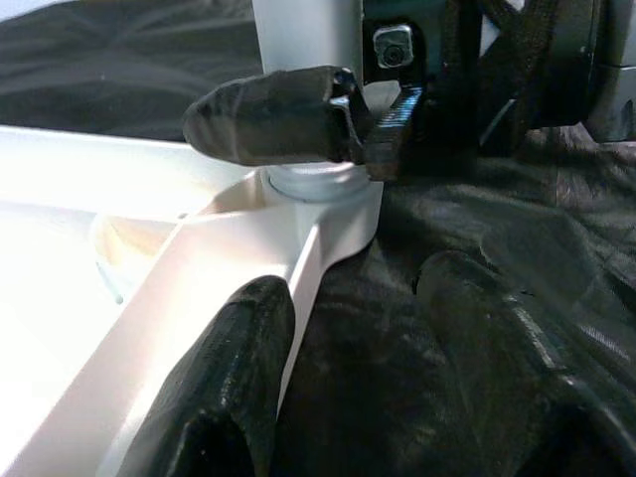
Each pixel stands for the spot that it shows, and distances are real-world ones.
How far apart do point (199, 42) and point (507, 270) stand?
319 mm

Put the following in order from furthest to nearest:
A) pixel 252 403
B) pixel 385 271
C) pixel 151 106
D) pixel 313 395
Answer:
1. pixel 151 106
2. pixel 385 271
3. pixel 313 395
4. pixel 252 403

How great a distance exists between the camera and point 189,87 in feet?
0.944

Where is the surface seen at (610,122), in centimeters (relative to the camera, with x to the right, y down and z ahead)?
(8.4, -3.4, 11.6)

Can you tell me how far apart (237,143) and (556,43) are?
88mm

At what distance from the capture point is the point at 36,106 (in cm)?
28.2

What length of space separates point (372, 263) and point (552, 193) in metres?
0.098

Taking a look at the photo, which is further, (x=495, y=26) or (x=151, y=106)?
(x=151, y=106)

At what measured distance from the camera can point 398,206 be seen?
0.192m

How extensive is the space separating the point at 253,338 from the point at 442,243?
0.123 meters

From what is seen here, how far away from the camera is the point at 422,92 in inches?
4.37

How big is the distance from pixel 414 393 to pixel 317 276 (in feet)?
0.183

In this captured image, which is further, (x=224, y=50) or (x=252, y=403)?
(x=224, y=50)

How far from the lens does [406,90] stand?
0.113 m

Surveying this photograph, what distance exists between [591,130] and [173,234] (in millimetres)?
145

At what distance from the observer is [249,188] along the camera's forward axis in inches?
6.51

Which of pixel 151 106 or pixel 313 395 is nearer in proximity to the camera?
pixel 313 395

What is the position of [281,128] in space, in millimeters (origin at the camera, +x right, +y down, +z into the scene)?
(-11, -30, 108)

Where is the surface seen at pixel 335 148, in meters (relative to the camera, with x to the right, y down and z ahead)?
(0.003, -0.024, 0.105)

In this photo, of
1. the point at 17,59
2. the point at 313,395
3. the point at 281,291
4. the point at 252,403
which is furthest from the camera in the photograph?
the point at 17,59

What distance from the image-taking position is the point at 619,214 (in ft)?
0.591

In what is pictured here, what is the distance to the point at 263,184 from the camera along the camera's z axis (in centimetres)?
16.3

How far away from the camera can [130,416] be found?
0.120m
